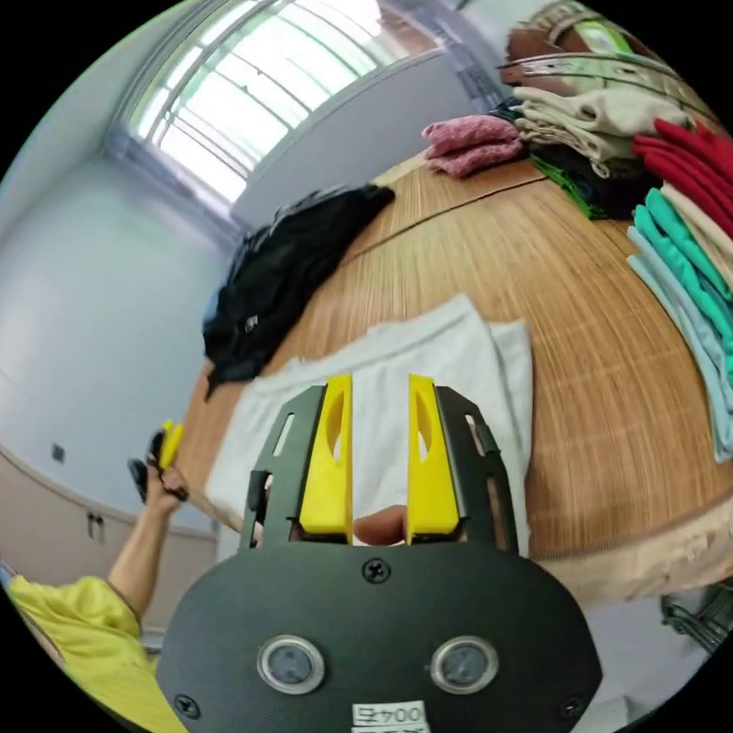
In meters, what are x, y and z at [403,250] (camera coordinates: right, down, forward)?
(0.094, -0.313, 0.603)

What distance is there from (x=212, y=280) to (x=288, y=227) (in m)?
1.97

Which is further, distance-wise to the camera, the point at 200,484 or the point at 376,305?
the point at 200,484

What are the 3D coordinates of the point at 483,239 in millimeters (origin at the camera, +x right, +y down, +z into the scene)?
(244, -278, 439)

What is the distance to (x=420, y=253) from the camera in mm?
549

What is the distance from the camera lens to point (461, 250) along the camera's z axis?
46.1 centimetres

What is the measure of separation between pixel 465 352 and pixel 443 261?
11.20 inches

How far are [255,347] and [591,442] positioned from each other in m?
0.91

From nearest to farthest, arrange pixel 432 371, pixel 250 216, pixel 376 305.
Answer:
pixel 432 371 < pixel 376 305 < pixel 250 216

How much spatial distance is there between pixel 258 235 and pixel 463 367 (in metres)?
0.98

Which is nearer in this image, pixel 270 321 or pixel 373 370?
pixel 373 370

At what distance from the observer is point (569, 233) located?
0.31m

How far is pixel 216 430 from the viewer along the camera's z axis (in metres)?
0.84

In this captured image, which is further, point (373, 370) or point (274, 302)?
point (274, 302)

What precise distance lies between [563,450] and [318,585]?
27.5 centimetres

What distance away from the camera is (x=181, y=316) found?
1867 millimetres

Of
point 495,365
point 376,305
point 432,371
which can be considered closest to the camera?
point 495,365

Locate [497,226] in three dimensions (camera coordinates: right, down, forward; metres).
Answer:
(0.281, -0.315, 0.430)

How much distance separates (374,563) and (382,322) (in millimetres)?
482

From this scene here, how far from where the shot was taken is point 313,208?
799mm

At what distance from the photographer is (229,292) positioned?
0.91 metres

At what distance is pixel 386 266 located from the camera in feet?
2.00

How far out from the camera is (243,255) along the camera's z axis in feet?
2.90
